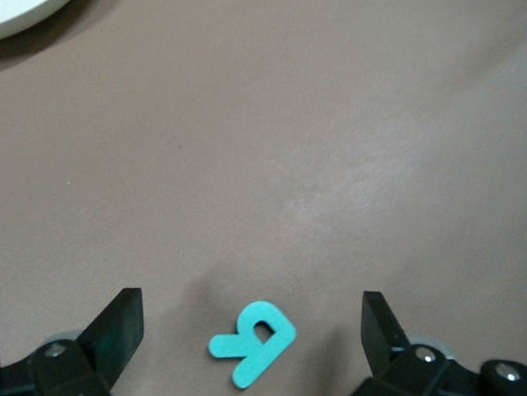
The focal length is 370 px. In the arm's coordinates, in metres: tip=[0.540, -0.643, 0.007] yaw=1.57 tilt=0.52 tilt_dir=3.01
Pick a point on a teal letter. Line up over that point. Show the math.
Teal letter: at (254, 343)
Going straight down, the gripper lands at: (252, 310)
Offset right in the image ≈ 0.001 m
Offset up in the image ≈ -0.013 m
Image right, in the arm's axes = (cos(yaw), sin(yaw)) = (cos(1.57), sin(1.57)) = (0.001, 1.000)
Image up, in the arm's axes = (-sin(yaw), cos(yaw)) = (-1.000, 0.001)
Move = offset right × image right + offset up × image up = 0.001 × (0.001, 1.000) + (-0.013) × (-1.000, 0.001) = (0.013, 0.001) m
New position = tip + move = (0.540, -0.643) + (0.013, 0.001) = (0.553, -0.642) m
Distance to move = √(0.013² + 0.001²) = 0.013 m
Lined up before moving (within 0.02 m)? 0.013 < 0.02, so yes
